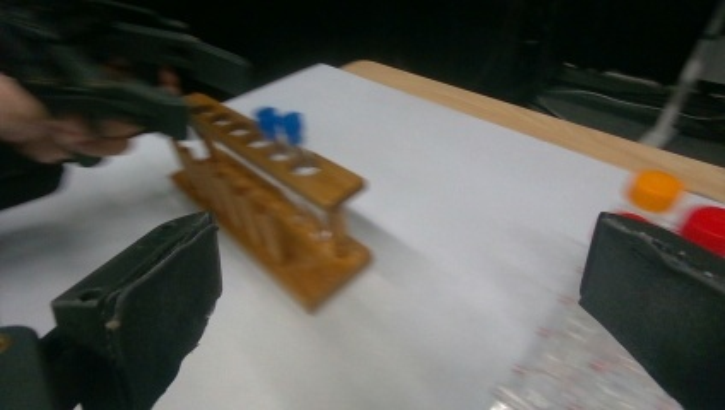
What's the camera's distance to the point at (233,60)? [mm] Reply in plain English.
Depth: 247 millimetres.
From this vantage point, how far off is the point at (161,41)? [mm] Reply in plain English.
The point at (161,41) sits about 240 millimetres away.
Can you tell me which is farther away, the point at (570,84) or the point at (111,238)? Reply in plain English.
The point at (570,84) is the more distant one.
